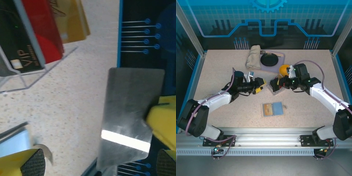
Is the separation between the thin silvery-grey credit card seen at (130,114) and the tool tip below 26 mm?
1. Yes 2. No
=> 2
